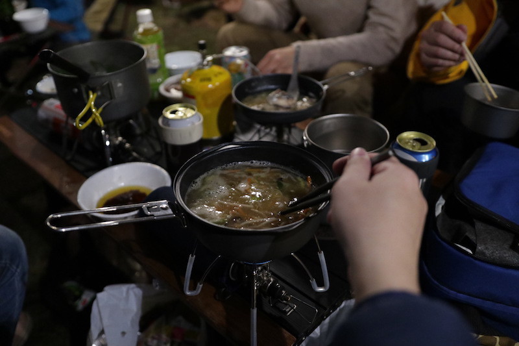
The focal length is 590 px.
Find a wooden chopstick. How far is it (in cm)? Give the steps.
Position in the image: (325, 187)
Edge pixels: (280, 214), (392, 150)
Size in pixels = √((392 - 280)² + (214 - 150)²) = 129 px
Physical size ≈ 12.5 cm
Depth = focal length · physical size / size in pixels = 590 · 12.5 / 129 = 57.2 cm
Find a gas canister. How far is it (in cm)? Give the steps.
Position in the image: (210, 95)
Edge pixels: (198, 42), (220, 137)
Size in pixels = √((220 - 198)² + (137 - 42)²) = 98 px
Physical size ≈ 15.5 cm
Depth = focal length · physical size / size in pixels = 590 · 15.5 / 98 = 93.3 cm
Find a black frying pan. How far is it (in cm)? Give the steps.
Position in the image: (283, 84)
Edge pixels: (236, 104), (371, 69)
Size in pixels = √((371 - 236)² + (104 - 69)²) = 139 px
Physical size ≈ 22.5 cm
Depth = focal length · physical size / size in pixels = 590 · 22.5 / 139 = 95.5 cm
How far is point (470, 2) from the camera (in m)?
1.043
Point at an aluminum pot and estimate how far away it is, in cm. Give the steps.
Position in the image: (225, 234)
Edge pixels: (46, 222), (326, 201)
Size in pixels = √((326 - 46)² + (222 - 201)²) = 281 px
Physical size ≈ 28.8 cm
Depth = focal length · physical size / size in pixels = 590 · 28.8 / 281 = 60.5 cm
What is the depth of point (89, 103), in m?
0.815
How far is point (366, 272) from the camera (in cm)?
49.4
